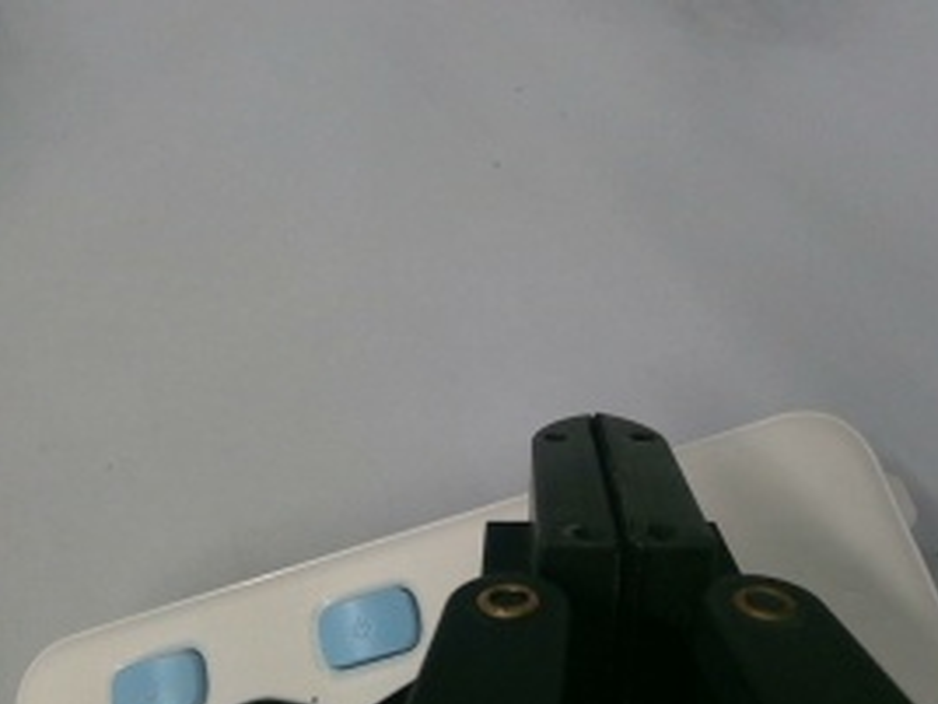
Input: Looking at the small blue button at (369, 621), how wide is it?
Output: Approximately 10 mm.
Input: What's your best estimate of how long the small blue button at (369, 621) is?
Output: Around 19 mm, longest side.
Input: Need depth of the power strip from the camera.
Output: Somewhere near 137 mm.
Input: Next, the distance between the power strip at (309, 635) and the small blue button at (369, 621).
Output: Somewhere around 12 mm.
